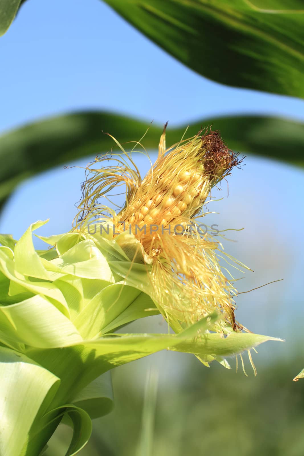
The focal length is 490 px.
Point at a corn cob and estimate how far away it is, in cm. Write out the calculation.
Position in the image: (166, 207)
Edge pixels: (163, 132), (196, 320)
Apparent size = √((196 - 163)² + (320 - 132)²) = 191 px
Physical size ≈ 11.9 cm
Depth = focal length × physical size / apparent size = 490 × 11.9 / 191 = 30.5 cm
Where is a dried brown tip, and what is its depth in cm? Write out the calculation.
Position in the image: (217, 155)
Edge pixels: (210, 129), (224, 173)
Apparent size = √((224 - 210)² + (173 - 129)²) = 46 px
Physical size ≈ 3.0 cm
Depth = focal length × physical size / apparent size = 490 × 3.0 / 46 = 32.0 cm
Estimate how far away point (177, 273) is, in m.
0.294
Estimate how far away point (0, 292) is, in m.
0.278
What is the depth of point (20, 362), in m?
0.246
